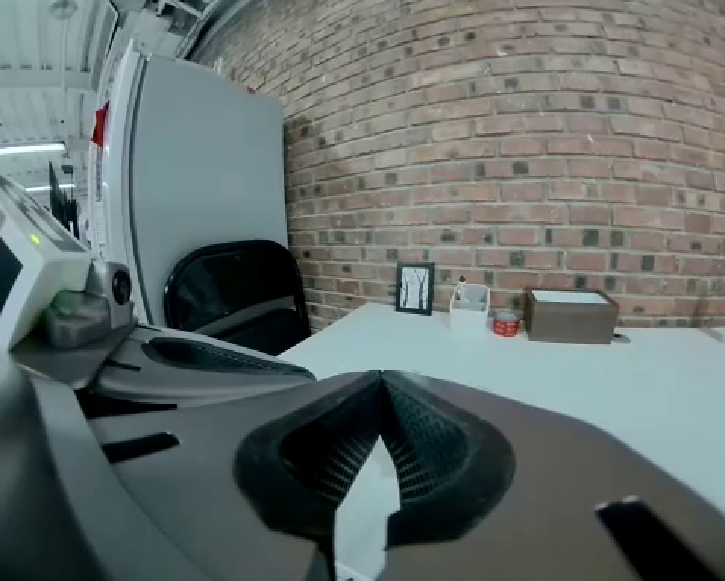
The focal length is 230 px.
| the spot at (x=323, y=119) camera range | 68 centimeters. |
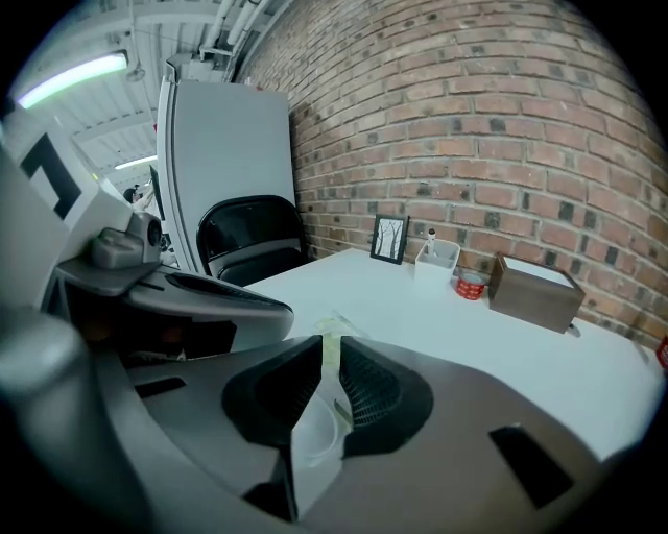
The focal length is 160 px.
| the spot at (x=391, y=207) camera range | 47 centimeters. |
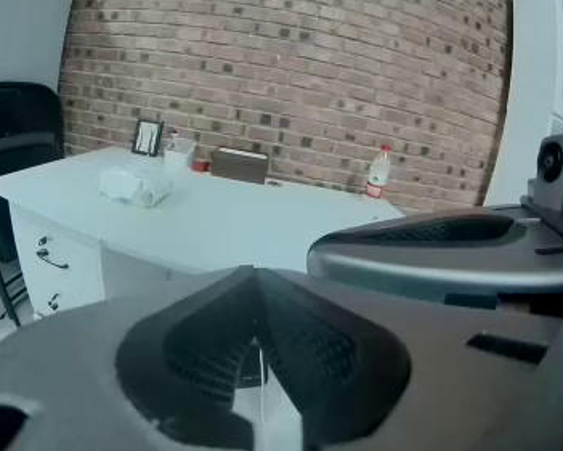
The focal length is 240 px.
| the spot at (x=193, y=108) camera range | 83 centimeters. |
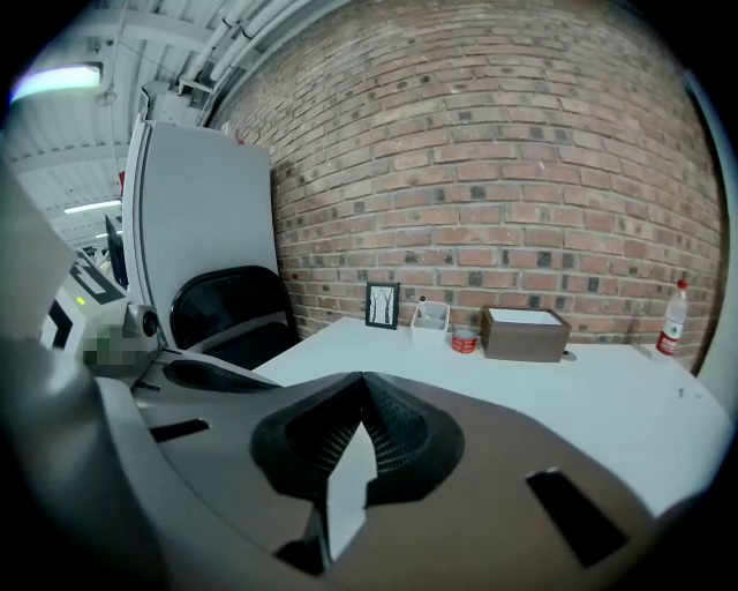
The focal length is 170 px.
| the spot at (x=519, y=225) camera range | 35 centimeters. |
